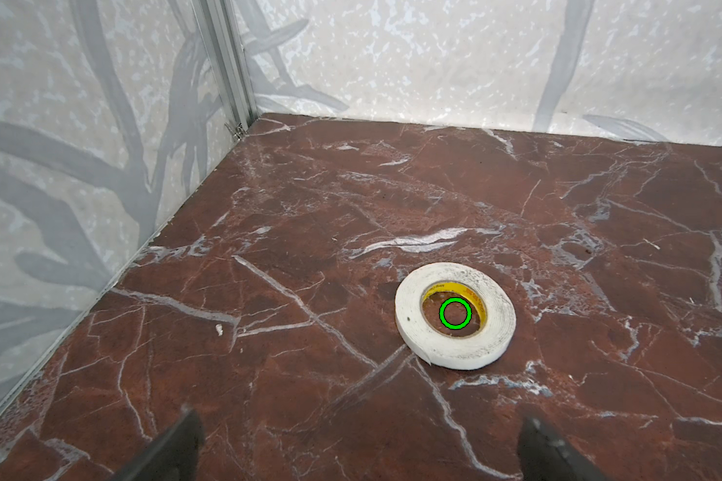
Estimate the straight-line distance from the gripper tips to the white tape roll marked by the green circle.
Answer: Around 13.9 centimetres
